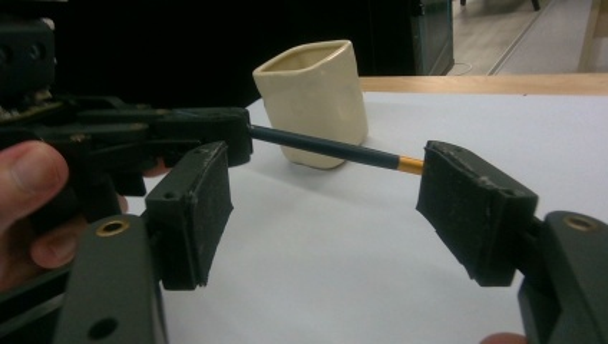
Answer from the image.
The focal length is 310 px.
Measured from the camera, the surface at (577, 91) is 0.35 metres away.
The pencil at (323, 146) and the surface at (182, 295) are 0.18 metres apart.
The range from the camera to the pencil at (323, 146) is 0.15 metres.
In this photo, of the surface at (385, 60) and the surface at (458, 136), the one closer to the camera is the surface at (458, 136).
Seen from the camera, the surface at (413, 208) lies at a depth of 0.25 metres.
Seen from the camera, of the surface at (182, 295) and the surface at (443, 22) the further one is the surface at (443, 22).
